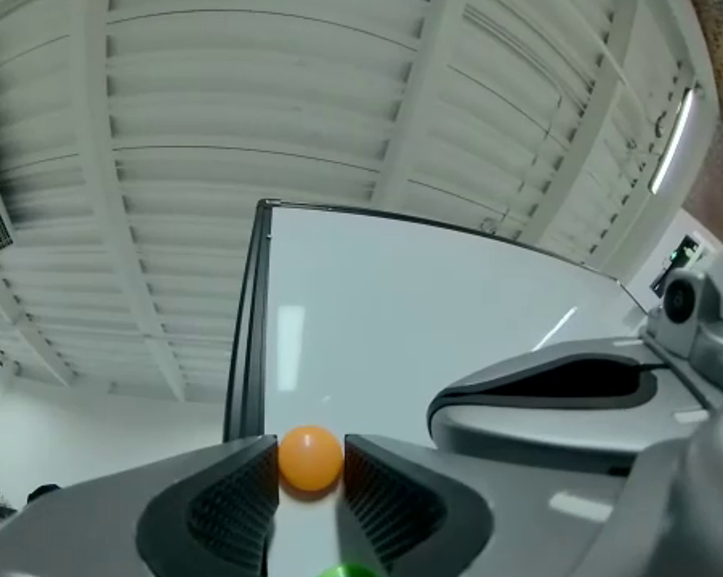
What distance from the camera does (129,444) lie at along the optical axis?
160.1 cm

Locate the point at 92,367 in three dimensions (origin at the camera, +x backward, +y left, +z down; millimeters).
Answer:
(-1702, 3157, 881)

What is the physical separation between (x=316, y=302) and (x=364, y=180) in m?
1.485

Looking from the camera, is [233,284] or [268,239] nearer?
[268,239]

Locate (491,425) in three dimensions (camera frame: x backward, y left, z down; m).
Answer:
(-0.077, -0.048, 0.047)

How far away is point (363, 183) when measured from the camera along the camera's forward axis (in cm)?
150.1

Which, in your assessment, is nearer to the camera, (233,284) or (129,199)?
(129,199)

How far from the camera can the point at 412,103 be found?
45.09 inches

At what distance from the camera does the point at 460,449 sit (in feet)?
0.269

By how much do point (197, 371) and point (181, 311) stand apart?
1001mm

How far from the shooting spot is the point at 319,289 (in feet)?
0.615

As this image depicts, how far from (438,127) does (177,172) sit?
5.121 feet

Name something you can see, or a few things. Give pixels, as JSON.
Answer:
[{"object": "orange magnet", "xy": [310, 460]}]

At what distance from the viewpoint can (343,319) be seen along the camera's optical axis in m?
0.166

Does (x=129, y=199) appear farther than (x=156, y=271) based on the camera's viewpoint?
No

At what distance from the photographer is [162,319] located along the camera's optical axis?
169.2cm

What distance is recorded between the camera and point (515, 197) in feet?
6.132

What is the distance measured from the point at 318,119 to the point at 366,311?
4.582ft
